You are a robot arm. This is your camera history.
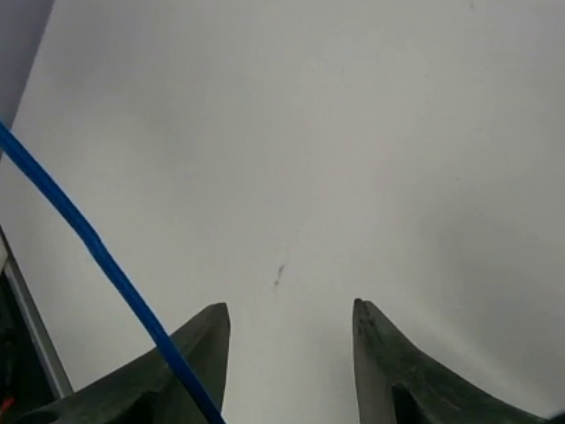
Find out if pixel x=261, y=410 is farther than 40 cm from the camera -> No
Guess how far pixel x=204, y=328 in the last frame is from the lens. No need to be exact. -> Approx. 12 cm
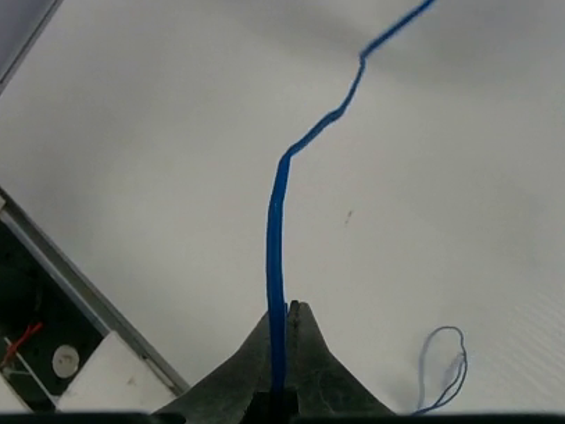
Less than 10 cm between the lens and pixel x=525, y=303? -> No
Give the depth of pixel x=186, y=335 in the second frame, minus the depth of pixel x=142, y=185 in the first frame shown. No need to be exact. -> 8 cm
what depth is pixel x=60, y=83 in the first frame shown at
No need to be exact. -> Approx. 51 cm
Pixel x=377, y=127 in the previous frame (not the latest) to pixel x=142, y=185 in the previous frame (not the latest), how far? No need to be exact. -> Approx. 19 cm
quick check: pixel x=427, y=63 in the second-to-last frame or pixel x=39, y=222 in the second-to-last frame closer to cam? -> Pixel x=427, y=63 in the second-to-last frame
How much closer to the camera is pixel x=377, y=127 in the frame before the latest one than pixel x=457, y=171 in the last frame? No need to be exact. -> 16 cm
